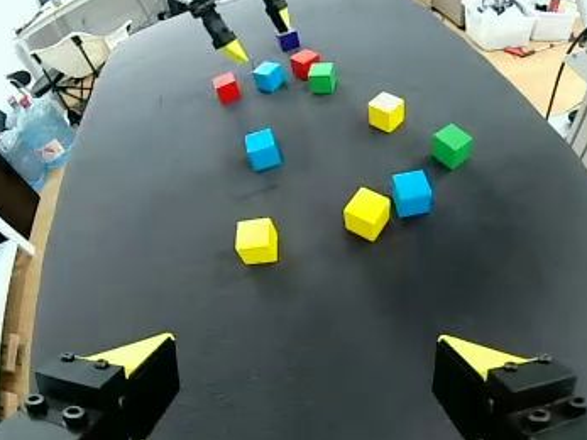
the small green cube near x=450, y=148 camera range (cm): 33.0
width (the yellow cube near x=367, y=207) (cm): 3.7
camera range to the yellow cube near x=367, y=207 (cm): 30.6
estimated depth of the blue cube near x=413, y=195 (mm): 305
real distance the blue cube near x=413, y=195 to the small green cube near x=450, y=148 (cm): 7.4
